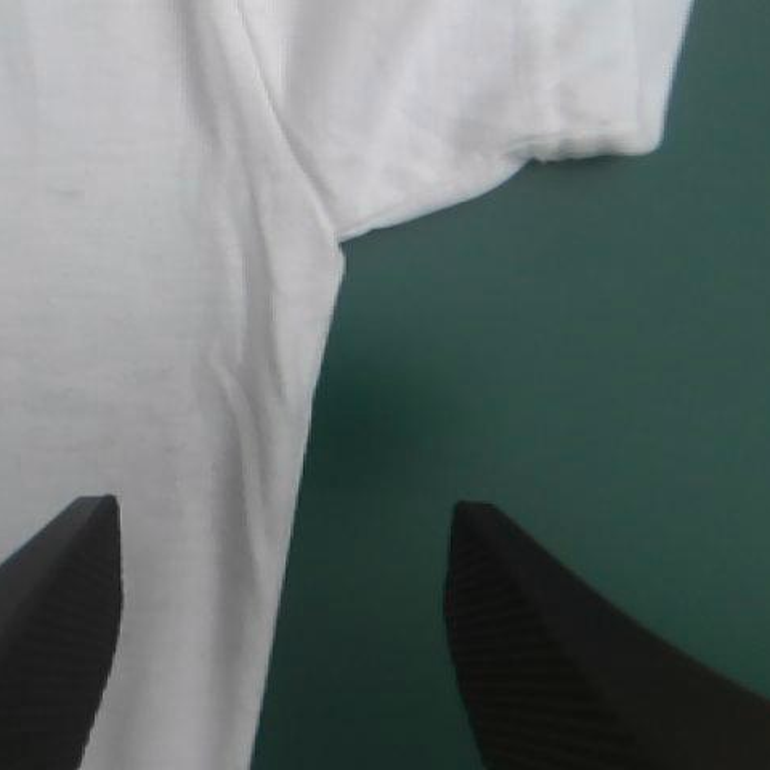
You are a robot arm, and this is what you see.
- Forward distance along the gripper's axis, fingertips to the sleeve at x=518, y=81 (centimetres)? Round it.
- 8 centimetres
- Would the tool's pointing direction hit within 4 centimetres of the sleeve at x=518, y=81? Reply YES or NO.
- NO
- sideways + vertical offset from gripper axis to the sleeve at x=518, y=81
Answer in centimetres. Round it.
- right 5 centimetres and up 7 centimetres
